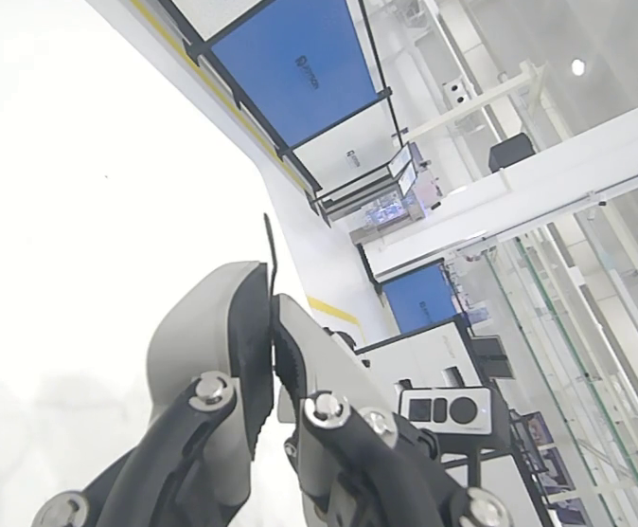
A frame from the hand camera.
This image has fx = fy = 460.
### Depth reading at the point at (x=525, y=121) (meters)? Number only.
4.97

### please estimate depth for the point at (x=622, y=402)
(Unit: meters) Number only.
4.78

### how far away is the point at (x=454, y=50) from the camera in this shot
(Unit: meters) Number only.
5.04

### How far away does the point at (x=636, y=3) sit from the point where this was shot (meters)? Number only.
3.43

